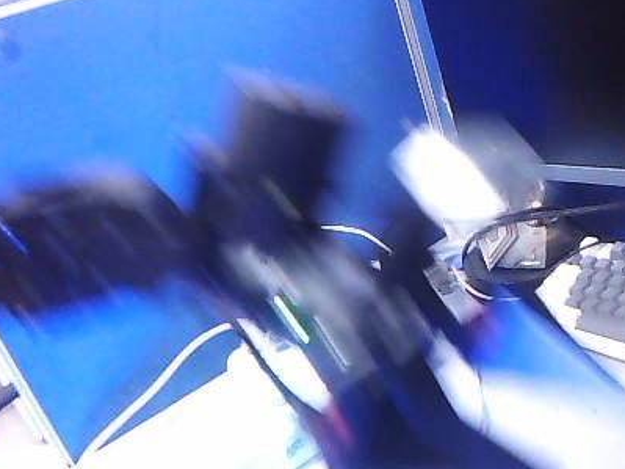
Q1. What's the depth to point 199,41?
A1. 80 centimeters

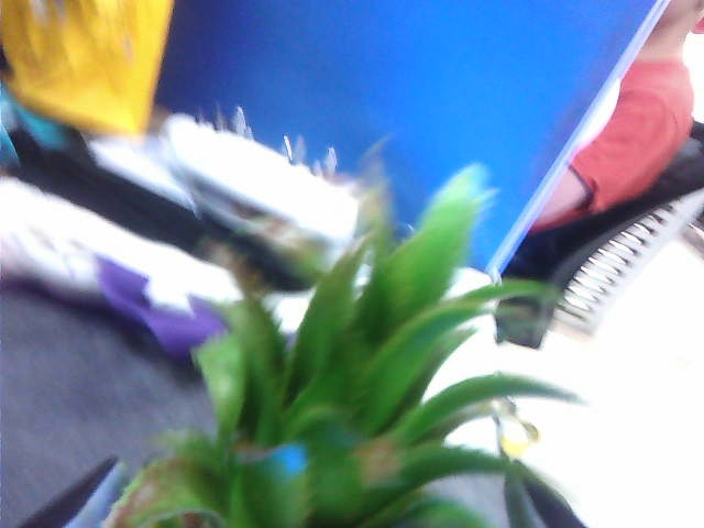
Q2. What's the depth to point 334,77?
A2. 50 centimeters

